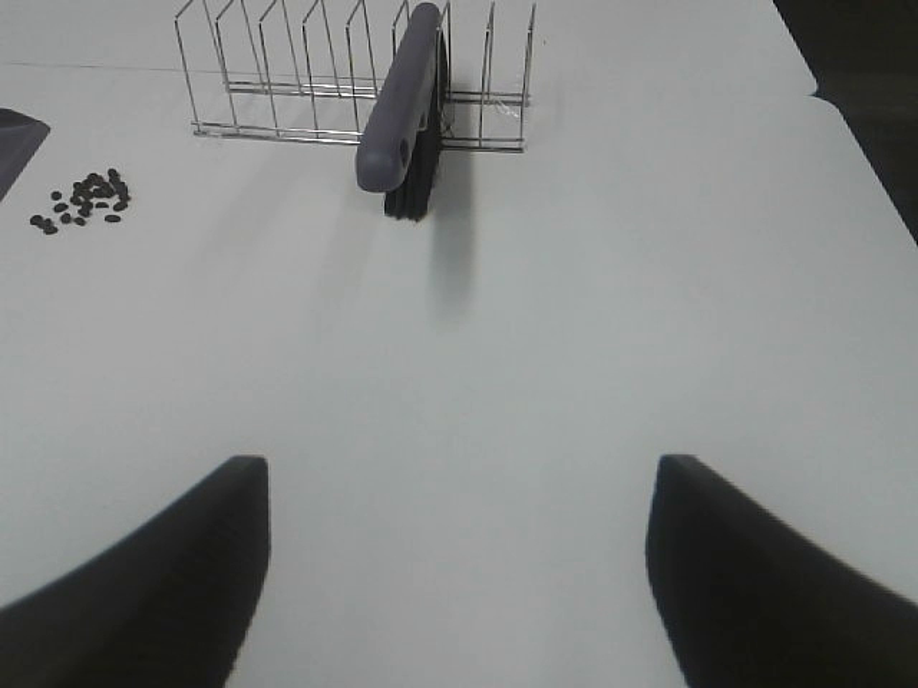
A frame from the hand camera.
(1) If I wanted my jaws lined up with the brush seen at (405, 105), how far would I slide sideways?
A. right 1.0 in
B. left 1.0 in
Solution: B.
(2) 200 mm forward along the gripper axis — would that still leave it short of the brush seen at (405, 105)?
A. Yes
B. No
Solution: A.
